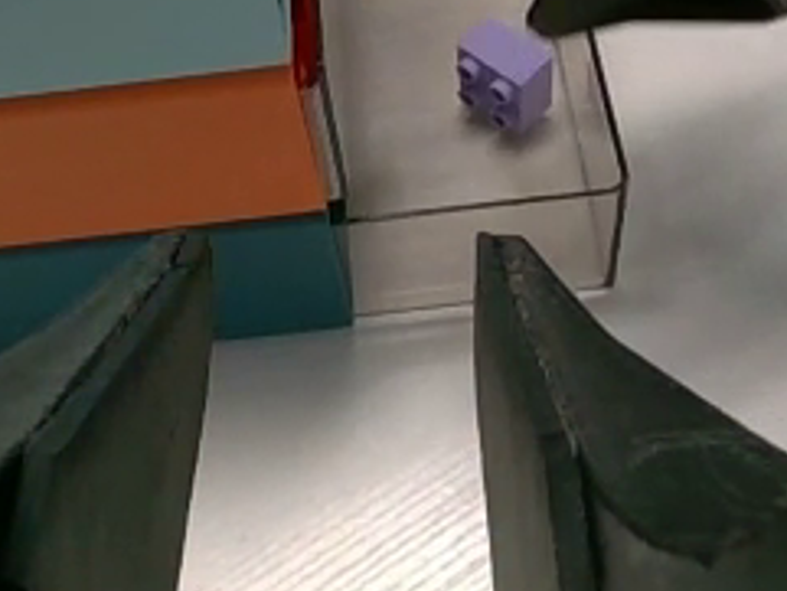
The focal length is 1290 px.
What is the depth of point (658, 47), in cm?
52.4
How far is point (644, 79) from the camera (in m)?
0.515
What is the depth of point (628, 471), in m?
0.079
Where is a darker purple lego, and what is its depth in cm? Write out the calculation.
Location: (507, 63)
Endpoints: (506, 24), (506, 132)
Size in the image = 132 − 24 = 108 px
Real size ≈ 4.2 cm
Depth = focal length × real size / size in the image = 1290 × 4.2 / 108 = 50.2 cm
